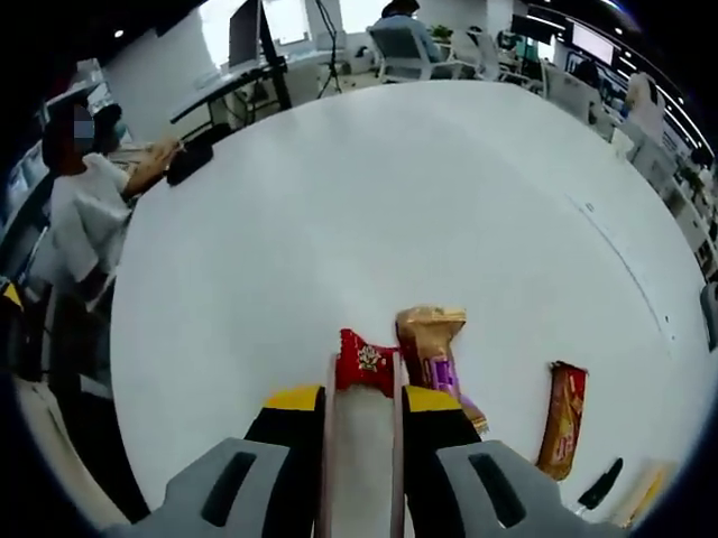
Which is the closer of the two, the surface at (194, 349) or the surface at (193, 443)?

surface at (193, 443)

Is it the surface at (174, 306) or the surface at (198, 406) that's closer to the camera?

surface at (198, 406)

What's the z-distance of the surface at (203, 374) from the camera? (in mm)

149

